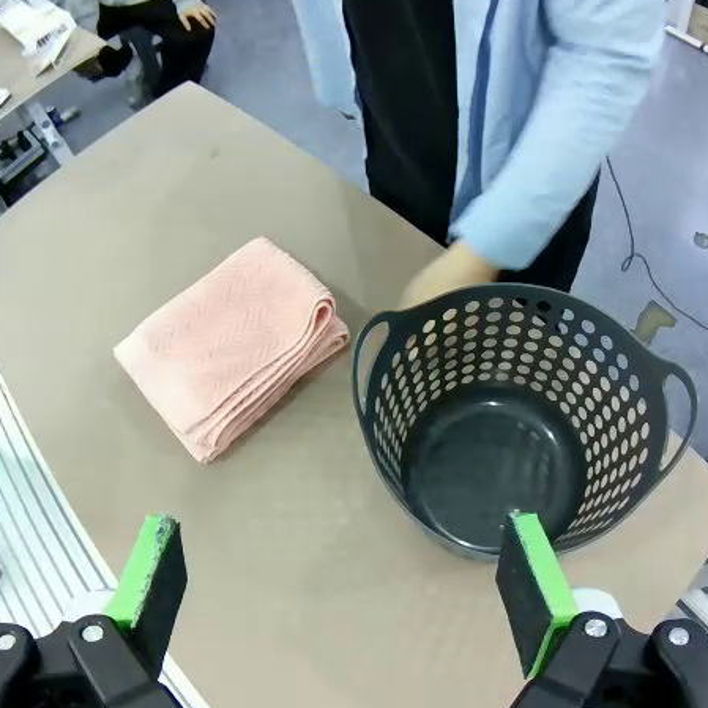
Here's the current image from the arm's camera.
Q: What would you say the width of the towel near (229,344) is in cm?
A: About 24.2 cm.
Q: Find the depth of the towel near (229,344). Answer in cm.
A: About 67.0 cm.
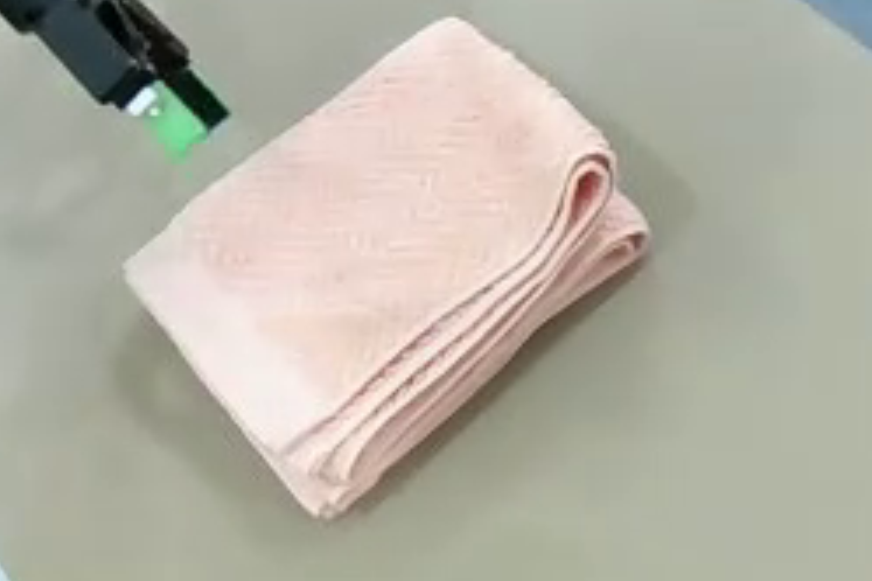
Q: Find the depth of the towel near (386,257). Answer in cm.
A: About 66.7 cm.
